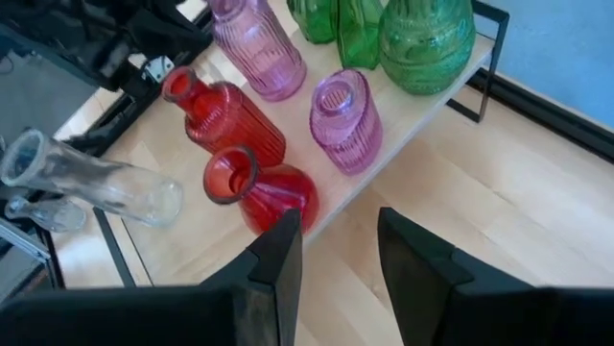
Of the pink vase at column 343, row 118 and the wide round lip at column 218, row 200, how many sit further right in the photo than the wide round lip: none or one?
One
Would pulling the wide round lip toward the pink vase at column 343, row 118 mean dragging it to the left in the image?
No
